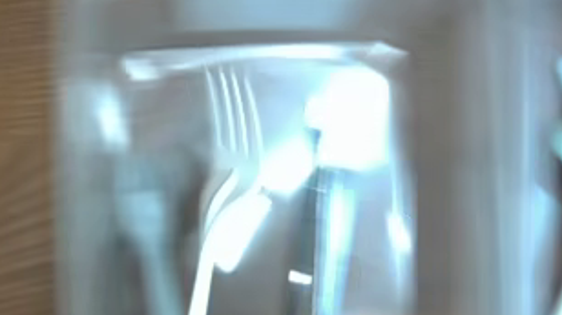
Query: From where this photo was taken, how far away is point <531, 17>?
Result: The camera is 0.371 m from point <531, 17>.
Query: Give me the range from the camera to point <48, 60>.
Result: It's 0.338 m away.
Query: So how far away from us is point <97, 108> in this picture?
Result: Close to 0.339 m.
Query: What's the straight distance from point <97, 108> over to point <531, 17>?
Result: About 0.256 m.
